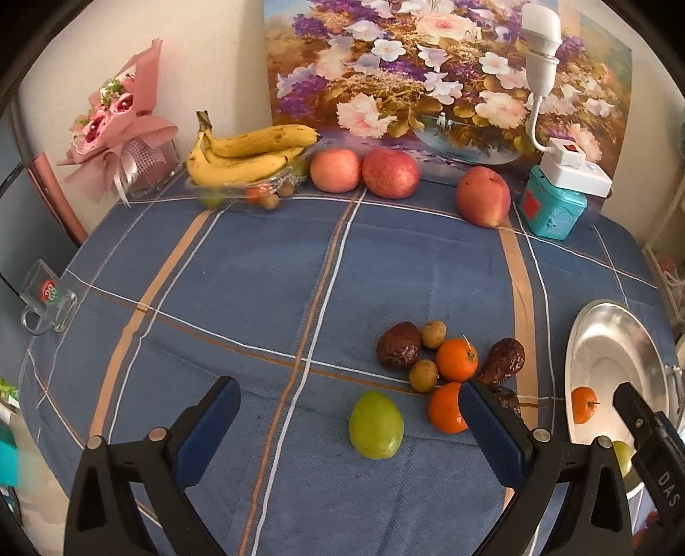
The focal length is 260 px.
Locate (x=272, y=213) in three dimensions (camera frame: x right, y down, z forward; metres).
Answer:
(-0.097, -0.115, 0.324)

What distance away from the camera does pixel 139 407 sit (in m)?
0.187

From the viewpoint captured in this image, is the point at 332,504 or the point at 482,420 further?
the point at 332,504

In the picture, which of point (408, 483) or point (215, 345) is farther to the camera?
point (215, 345)

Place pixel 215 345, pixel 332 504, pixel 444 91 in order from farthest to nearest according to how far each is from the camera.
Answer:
pixel 444 91
pixel 215 345
pixel 332 504

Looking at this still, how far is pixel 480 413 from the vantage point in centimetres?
8.2

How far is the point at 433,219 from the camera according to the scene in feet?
0.984

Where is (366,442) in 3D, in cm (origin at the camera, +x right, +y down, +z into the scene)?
(1.3, 9.2, 15.3)

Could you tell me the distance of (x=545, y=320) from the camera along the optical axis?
21.4 cm

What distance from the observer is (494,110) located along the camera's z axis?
0.802 ft

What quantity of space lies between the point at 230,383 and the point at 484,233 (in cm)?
31.2

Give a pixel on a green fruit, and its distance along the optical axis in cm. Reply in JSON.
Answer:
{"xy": [376, 424], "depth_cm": 15.7}

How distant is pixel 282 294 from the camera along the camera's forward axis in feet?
0.830

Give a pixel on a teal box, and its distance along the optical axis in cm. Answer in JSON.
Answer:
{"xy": [552, 210], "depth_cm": 24.5}

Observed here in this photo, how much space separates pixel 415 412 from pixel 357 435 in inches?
2.15

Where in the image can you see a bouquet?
[116, 128]

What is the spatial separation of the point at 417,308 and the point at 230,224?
0.854 ft

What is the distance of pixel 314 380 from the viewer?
0.205m

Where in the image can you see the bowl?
[608, 334]

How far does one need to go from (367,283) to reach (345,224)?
8.8 cm

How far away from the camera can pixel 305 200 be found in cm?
33.3
